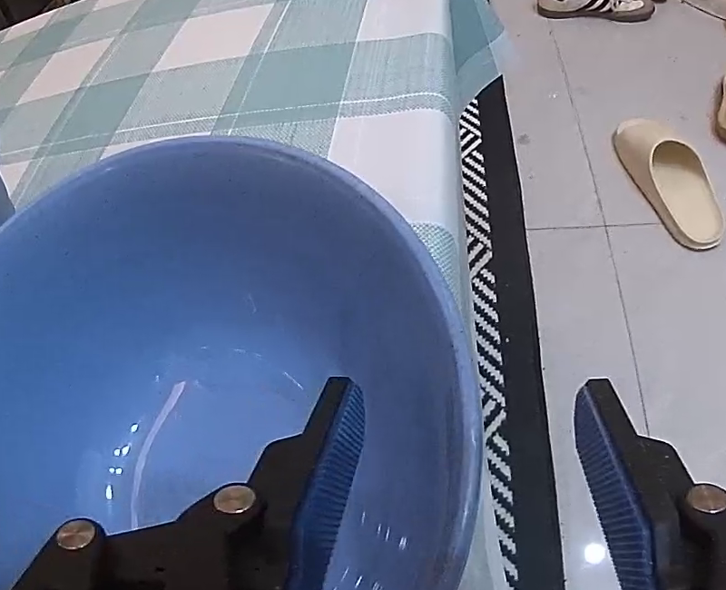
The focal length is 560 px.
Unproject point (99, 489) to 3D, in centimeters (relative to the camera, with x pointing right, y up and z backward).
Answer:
(-10.3, -7.4, -18.6)

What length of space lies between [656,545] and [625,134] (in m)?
0.962

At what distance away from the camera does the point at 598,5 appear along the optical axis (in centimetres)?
111.6

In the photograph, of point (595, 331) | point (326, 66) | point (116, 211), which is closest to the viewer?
point (116, 211)

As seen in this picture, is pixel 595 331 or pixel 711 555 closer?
pixel 711 555

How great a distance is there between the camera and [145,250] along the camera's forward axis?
0.189m

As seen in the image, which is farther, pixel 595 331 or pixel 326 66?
pixel 595 331

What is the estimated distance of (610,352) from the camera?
28.02 inches

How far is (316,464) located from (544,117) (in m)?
1.022

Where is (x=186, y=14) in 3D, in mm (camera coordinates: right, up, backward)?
(-169, 244, -440)

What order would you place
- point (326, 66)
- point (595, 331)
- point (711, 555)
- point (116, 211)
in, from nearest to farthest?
point (711, 555)
point (116, 211)
point (326, 66)
point (595, 331)

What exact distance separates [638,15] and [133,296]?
1.359m

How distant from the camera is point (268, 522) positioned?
0.081 metres

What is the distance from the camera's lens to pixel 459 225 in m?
0.276

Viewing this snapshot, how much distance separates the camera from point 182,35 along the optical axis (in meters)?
0.416

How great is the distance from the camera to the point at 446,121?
301 millimetres

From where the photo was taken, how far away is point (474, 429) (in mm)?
108

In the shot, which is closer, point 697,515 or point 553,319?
point 697,515

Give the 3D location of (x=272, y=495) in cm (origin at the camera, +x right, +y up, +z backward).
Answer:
(-1.6, -3.3, -8.8)

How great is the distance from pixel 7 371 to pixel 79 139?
250 mm

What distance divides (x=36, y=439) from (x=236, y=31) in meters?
0.343

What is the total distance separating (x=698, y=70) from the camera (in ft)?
3.250

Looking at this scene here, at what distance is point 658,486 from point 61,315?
19.5cm
